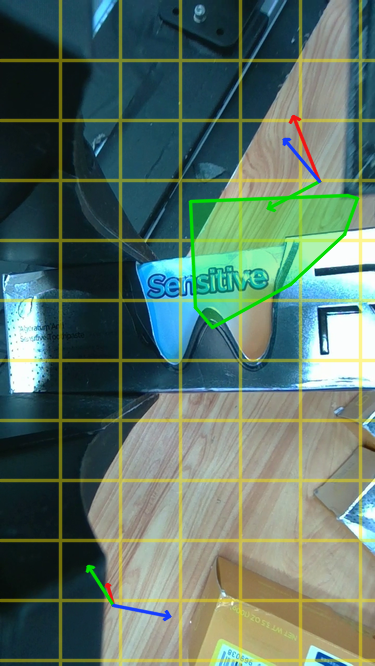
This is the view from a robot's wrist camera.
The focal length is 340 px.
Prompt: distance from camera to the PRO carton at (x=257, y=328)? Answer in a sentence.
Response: The camera is 11.4 centimeters from the PRO carton at (x=257, y=328).

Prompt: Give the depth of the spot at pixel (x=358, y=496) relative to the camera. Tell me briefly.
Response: Around 19.3 centimeters.

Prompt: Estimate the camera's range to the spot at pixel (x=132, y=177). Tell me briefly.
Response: Looks like 26.0 centimeters.

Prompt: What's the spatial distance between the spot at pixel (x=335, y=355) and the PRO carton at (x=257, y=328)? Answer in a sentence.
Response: I'd say 2.6 centimeters.

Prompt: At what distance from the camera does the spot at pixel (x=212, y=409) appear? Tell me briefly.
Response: Close to 24.0 centimeters.

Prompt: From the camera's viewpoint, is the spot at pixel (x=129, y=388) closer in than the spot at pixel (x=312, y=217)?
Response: Yes.

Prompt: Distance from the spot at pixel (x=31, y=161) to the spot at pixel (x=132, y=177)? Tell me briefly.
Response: Best guess: 22.5 centimeters.

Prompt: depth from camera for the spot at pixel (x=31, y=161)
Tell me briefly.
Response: 5.5 centimeters.

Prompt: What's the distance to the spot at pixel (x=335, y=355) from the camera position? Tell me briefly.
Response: Roughly 10.8 centimeters.

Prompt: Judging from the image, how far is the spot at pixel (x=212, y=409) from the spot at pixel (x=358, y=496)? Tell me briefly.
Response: ~10.2 centimeters

